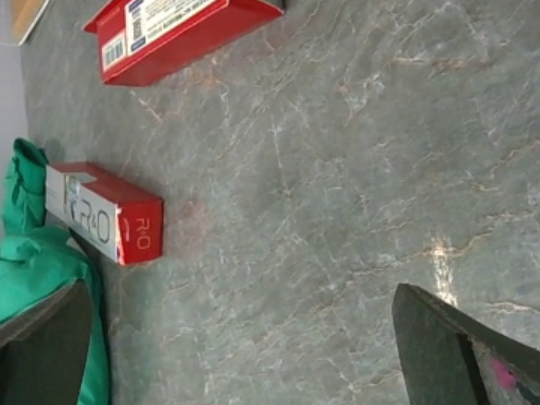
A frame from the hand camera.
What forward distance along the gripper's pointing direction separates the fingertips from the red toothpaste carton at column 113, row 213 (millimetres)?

213 millimetres from the fingertips.

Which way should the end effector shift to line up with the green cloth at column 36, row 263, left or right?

I'm going with left.

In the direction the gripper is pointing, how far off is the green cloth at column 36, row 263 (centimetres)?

That'd be 24.2 centimetres.

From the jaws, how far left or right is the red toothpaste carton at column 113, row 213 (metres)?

Best guess: 0.101 metres to the left.

